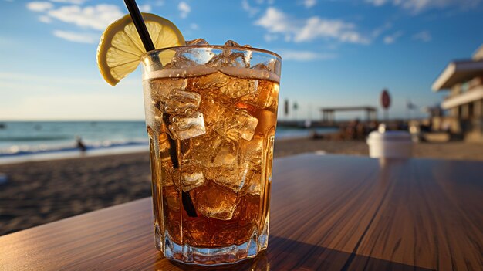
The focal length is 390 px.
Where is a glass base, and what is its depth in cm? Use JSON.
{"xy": [214, 252], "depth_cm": 22.7}
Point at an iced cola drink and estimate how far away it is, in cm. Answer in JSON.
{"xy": [211, 150], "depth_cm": 24.7}
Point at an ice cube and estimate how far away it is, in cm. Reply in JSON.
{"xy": [214, 201], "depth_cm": 24.4}
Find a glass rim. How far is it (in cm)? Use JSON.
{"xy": [214, 47], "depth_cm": 22.9}
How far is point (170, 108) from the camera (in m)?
0.250
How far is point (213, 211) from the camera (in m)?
0.241
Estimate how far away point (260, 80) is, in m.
0.254
